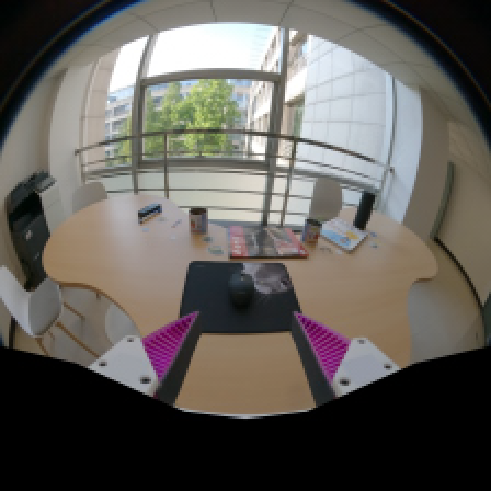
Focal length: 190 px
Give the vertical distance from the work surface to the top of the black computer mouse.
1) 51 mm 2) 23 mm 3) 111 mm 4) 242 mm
1
